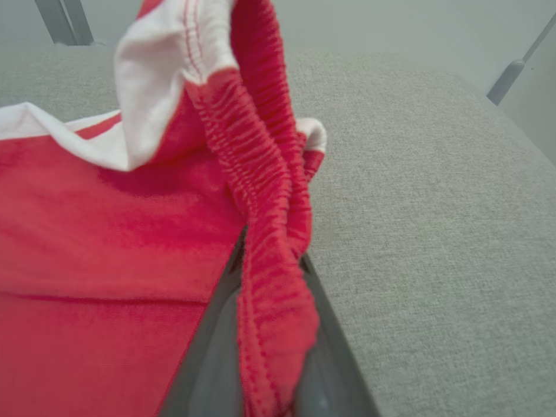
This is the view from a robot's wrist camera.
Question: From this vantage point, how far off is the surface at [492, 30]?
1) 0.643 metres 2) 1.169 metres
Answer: 1

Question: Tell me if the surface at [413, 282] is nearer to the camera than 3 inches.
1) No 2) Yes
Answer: 1

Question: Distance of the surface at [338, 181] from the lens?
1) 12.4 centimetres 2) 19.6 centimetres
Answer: 2

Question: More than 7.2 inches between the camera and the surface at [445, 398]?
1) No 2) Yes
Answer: 1

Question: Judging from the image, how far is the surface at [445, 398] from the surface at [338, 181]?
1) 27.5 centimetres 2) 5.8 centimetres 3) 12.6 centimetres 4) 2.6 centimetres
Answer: 3

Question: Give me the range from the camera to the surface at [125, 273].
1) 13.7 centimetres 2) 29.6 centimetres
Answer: 1

